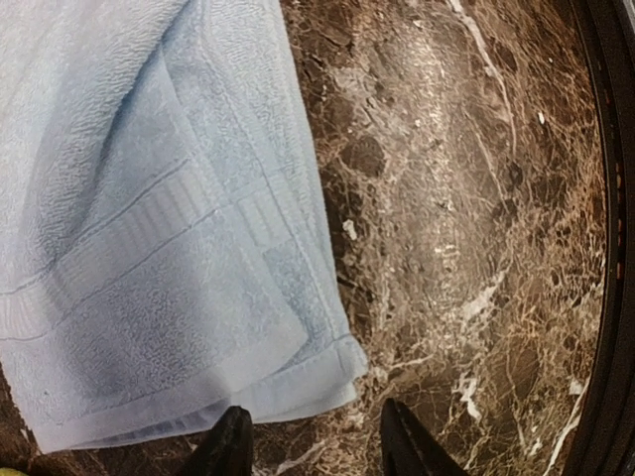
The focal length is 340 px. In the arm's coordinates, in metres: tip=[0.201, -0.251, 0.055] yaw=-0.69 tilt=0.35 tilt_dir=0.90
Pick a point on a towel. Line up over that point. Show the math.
Towel: at (169, 285)
Going straight down, the gripper lands at: (317, 382)
Offset right in the picture ≈ -0.051 m
Offset up in the picture ≈ 0.038 m
Picture right, in the arm's axes = (cos(yaw), sin(yaw)) = (cos(-0.69), sin(-0.69)) = (0.771, -0.637)
Picture up, in the arm's axes = (-sin(yaw), cos(yaw)) = (0.637, 0.771)
Move = offset right * picture right + offset up * picture up = -0.051 * (0.771, -0.637) + 0.038 * (0.637, 0.771) = (-0.015, 0.062) m
New position = tip + move = (0.201, -0.251) + (-0.015, 0.062) = (0.186, -0.189) m
Distance to move = sqrt((-0.015)^2 + 0.062^2) = 0.064 m
Lined up already (within 0.02 m)? 0.064 >= 0.02, so no
